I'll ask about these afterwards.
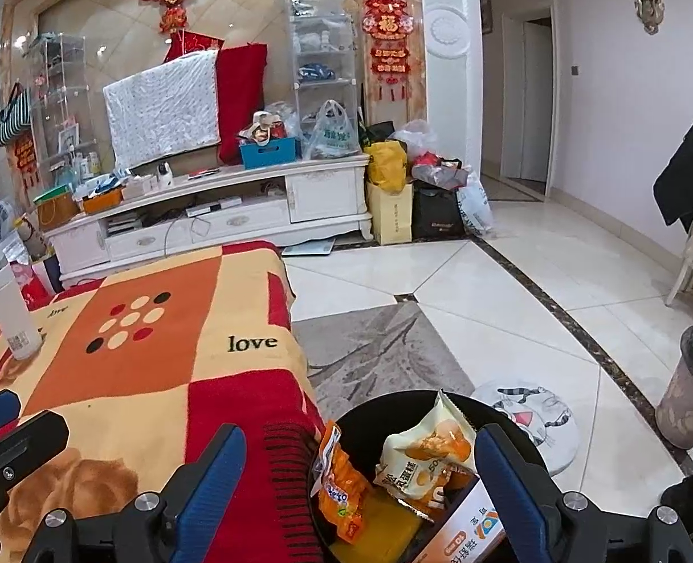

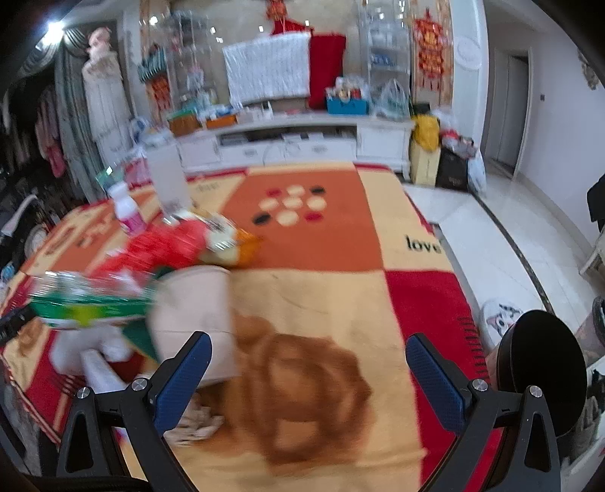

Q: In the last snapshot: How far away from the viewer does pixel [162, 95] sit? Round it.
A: Around 59in
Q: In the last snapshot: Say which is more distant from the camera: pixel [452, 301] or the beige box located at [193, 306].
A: Pixel [452, 301]
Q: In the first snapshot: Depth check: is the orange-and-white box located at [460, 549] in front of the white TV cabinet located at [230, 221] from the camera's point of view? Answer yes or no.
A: Yes
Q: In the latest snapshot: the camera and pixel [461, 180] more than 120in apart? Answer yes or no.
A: No
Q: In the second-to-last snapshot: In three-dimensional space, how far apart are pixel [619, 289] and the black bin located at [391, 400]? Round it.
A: Around 69in
